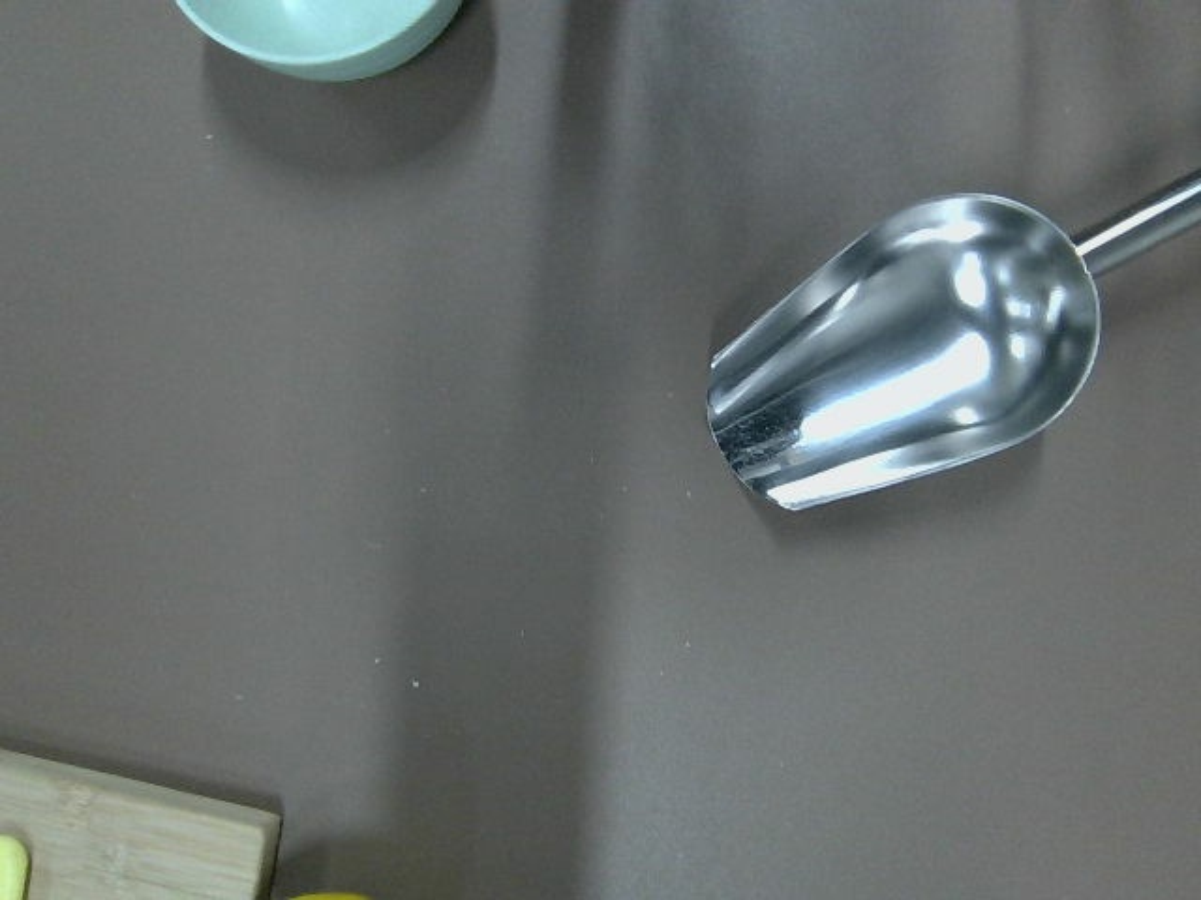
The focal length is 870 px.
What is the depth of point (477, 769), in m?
0.370
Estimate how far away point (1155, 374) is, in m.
0.353
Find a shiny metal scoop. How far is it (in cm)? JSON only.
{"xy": [935, 345], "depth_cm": 34.0}
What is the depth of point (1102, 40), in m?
0.361
